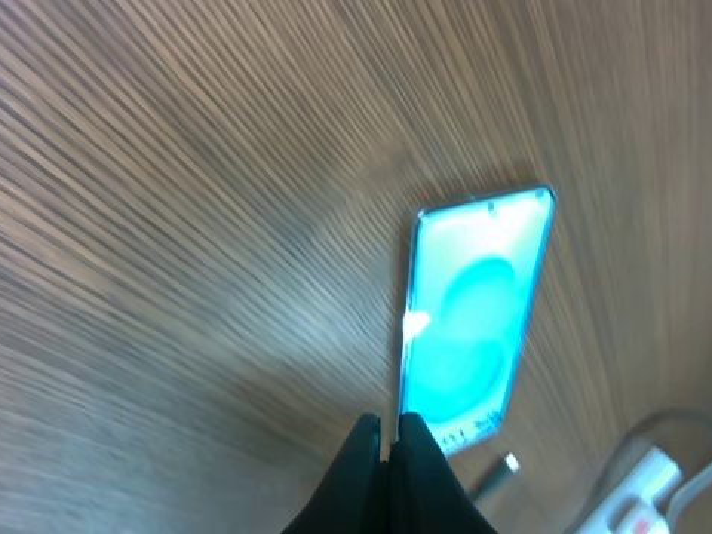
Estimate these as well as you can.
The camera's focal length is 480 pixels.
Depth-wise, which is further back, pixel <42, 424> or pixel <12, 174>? pixel <42, 424>
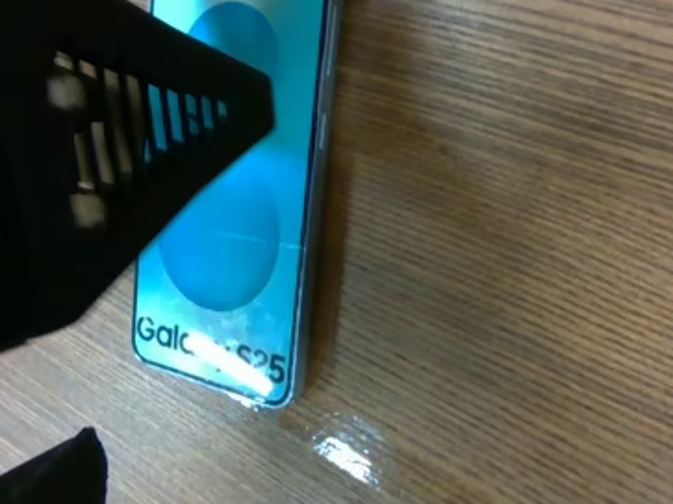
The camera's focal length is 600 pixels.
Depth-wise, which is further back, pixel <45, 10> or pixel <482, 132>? pixel <482, 132>
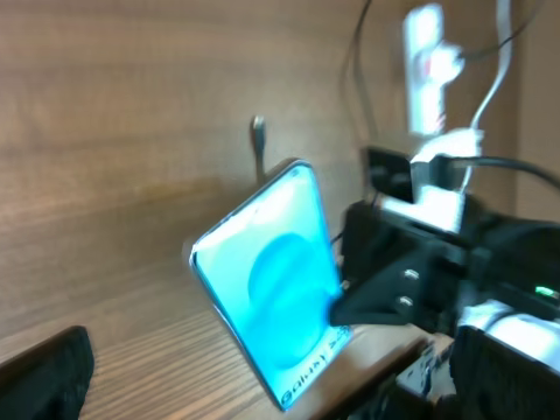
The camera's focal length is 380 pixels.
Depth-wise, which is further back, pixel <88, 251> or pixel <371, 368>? pixel <371, 368>
